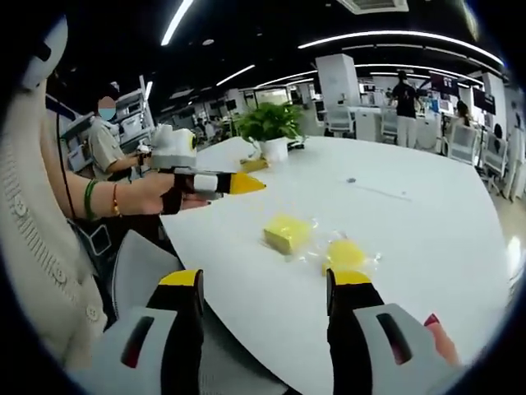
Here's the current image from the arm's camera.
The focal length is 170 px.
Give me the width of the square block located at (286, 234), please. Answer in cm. 10.6 cm
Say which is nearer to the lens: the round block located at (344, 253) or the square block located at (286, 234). the round block
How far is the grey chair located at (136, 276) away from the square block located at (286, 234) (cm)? 34.1 cm
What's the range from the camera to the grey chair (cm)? 24.3 cm
